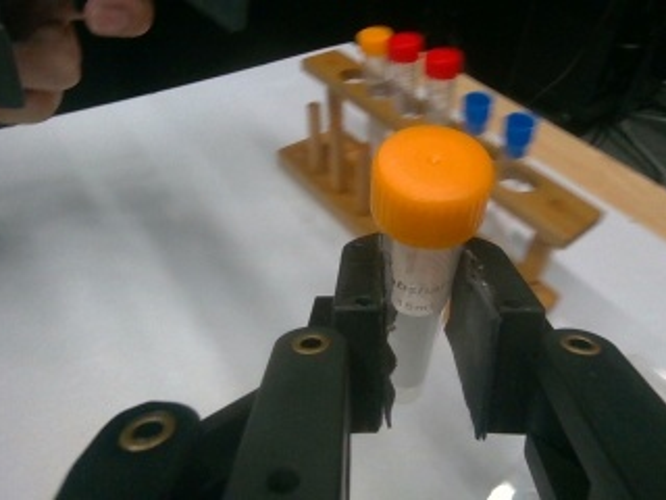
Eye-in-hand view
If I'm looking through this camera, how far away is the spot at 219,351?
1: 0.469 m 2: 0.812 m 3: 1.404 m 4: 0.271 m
4

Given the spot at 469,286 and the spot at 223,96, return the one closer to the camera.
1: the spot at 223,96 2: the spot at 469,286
2

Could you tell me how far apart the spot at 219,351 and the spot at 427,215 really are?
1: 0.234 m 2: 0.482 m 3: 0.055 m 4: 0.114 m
1

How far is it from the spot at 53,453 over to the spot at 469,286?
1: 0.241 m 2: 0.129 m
1

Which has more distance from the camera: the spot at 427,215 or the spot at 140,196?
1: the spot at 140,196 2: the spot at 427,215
1

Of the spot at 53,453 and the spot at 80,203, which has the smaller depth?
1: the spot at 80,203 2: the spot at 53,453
2

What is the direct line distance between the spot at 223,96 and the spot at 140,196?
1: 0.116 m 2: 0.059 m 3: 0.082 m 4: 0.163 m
4

